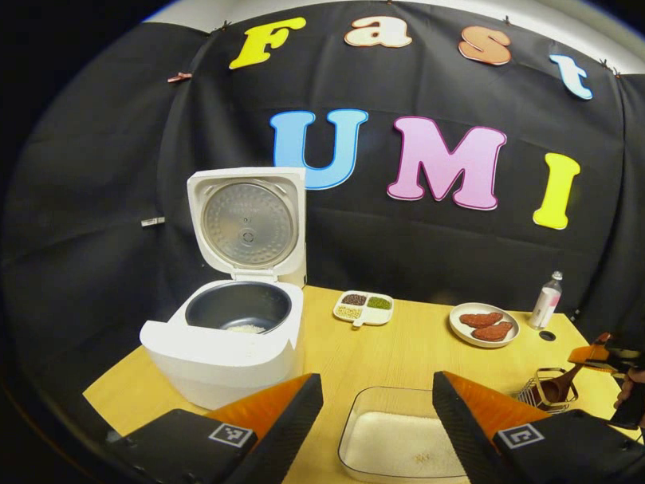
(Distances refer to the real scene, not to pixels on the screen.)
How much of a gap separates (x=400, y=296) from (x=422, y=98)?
0.687m

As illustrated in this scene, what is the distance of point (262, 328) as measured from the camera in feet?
1.675

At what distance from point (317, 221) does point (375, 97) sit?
45.9cm

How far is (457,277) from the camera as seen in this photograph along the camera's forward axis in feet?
2.198

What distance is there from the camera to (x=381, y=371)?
16.93 inches

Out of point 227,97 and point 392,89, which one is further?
point 227,97

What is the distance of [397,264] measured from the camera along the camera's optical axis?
718 mm

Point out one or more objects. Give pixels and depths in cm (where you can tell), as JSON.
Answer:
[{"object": "cooker", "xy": [226, 342], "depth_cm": 28.4}, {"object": "wire holder", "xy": [548, 391]}]

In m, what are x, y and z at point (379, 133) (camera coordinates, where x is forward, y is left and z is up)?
(0.650, -0.146, 0.352)

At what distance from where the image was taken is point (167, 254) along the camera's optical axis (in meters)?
0.911

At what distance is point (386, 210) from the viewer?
69.5 centimetres

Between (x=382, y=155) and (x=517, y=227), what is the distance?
1.523 ft

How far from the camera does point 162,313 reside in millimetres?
880

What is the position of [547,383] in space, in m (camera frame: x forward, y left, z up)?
(0.210, -0.326, -0.242)

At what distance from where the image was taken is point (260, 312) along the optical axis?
0.514 m

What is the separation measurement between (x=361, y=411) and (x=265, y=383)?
0.180 m

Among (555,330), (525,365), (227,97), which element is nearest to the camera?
(525,365)
